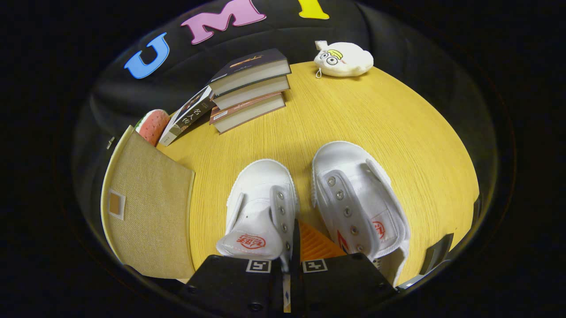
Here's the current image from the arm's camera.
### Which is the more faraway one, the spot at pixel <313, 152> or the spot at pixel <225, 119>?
spot at pixel <225, 119>

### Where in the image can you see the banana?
not found

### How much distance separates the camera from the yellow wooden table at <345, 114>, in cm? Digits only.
23.4

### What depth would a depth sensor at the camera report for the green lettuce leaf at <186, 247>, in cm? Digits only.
not visible

